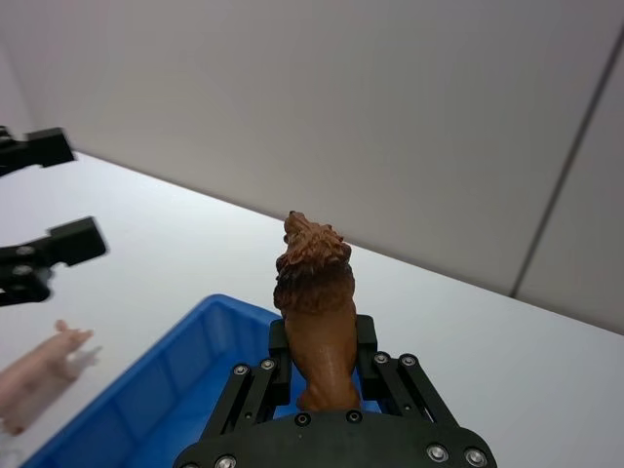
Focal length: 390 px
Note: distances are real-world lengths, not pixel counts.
Going straight from the point at (442,131) to the point at (33,149) covers 0.363 m.
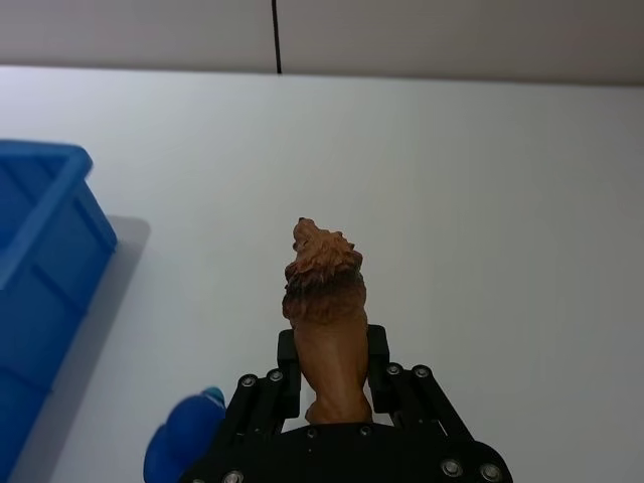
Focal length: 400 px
Going straight from the point at (520,52) to the point at (459,437) covers 0.405 m.
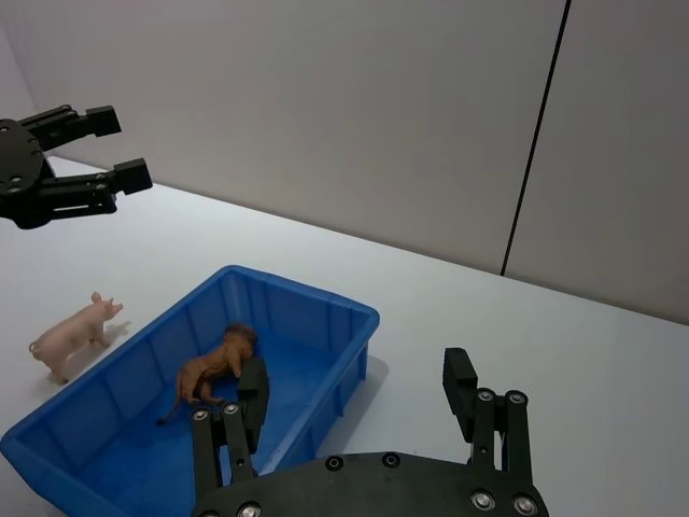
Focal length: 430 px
Going straight from the point at (477,251) to the point at (538,135) covers 0.168 m.
